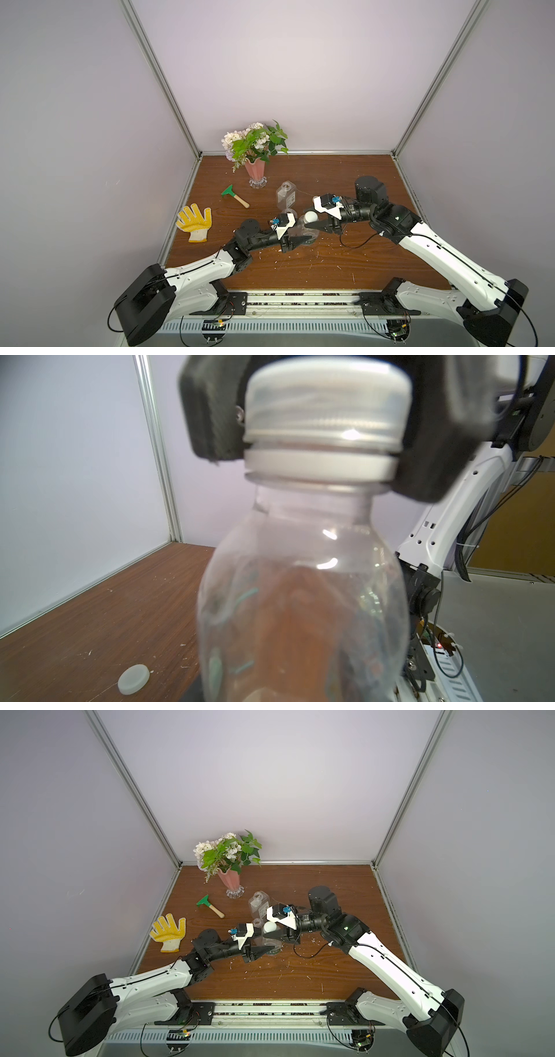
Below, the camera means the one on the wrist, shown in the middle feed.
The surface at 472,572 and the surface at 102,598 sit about 102.5 centimetres from each other.
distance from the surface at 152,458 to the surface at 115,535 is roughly 26.1 centimetres
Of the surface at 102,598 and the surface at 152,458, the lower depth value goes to the surface at 102,598.
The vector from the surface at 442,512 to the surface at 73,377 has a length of 79.5 centimetres.
